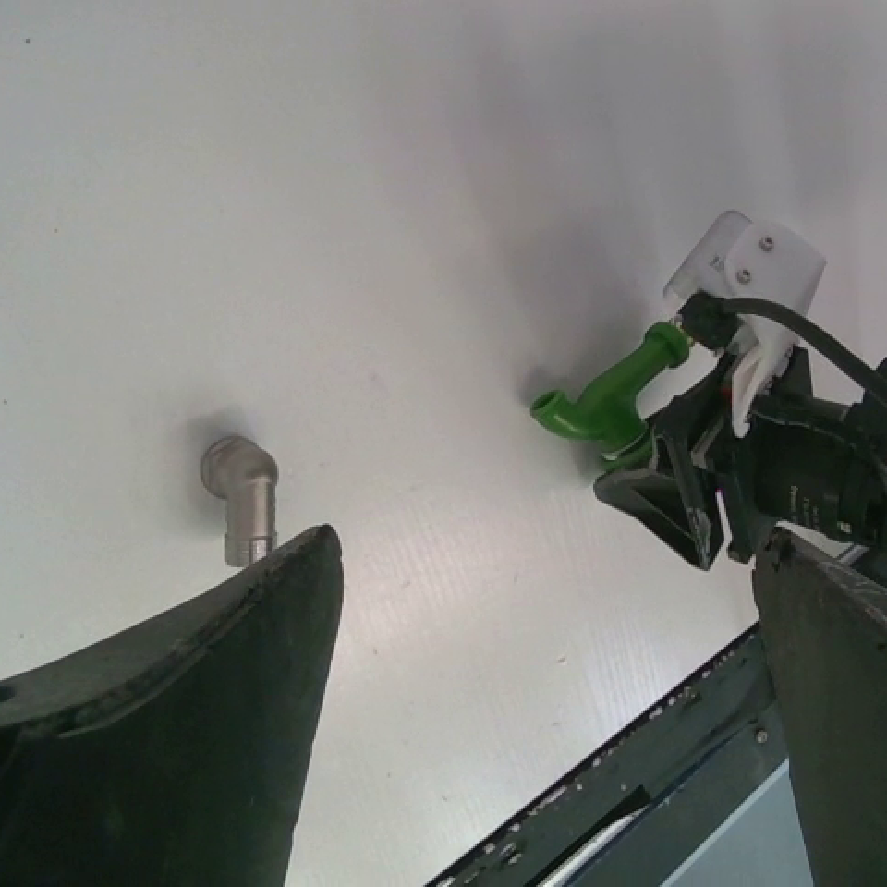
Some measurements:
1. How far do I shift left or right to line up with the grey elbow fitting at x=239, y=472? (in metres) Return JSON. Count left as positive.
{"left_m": 0.121}
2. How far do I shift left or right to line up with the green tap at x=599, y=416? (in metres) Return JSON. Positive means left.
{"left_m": -0.024}
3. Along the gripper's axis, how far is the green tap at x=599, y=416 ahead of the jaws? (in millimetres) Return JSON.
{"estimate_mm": 194}
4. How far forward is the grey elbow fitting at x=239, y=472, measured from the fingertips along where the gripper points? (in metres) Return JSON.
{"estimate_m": 0.106}
